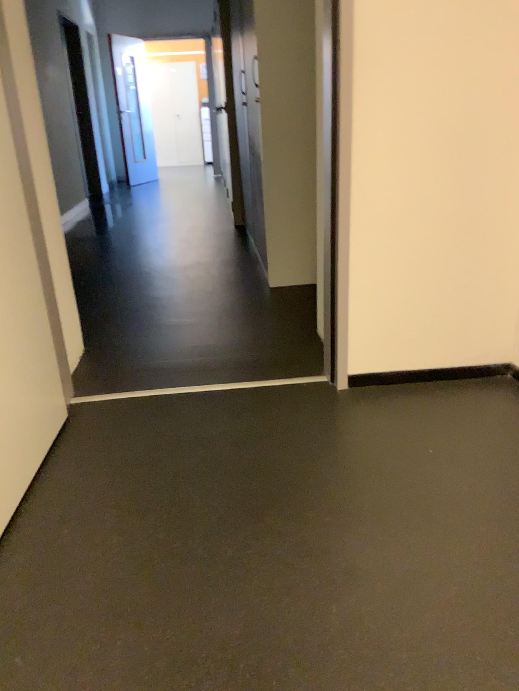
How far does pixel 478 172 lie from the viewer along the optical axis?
174 cm

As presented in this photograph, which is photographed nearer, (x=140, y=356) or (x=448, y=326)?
(x=448, y=326)

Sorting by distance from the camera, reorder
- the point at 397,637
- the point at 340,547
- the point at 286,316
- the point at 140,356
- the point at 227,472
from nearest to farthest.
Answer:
the point at 397,637, the point at 340,547, the point at 227,472, the point at 140,356, the point at 286,316

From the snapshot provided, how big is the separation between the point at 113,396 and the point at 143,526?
68cm

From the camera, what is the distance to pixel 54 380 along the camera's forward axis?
1.78m

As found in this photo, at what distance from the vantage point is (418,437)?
64.4 inches

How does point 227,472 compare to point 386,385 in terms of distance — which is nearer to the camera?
point 227,472

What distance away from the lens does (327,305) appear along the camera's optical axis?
214 centimetres

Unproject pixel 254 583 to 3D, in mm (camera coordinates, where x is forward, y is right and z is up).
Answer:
(1156, -9, -495)

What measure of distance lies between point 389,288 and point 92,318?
154 centimetres

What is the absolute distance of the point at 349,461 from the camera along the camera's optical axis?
5.04 feet

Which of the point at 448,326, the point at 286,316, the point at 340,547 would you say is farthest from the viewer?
the point at 286,316

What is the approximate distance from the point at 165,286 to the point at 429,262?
178 centimetres

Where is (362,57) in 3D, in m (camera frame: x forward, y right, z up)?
(1.59, 0.29, 0.78)

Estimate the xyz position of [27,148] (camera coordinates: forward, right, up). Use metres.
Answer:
(1.62, -0.65, 0.54)

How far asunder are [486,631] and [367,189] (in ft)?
3.96

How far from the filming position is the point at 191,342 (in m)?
2.40

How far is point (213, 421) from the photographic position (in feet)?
5.85

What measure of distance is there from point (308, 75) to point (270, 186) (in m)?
0.56

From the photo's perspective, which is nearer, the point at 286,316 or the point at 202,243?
the point at 286,316

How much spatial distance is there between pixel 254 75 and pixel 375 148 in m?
1.37

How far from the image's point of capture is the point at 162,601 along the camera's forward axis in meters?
1.12

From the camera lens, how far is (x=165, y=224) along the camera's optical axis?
4957mm
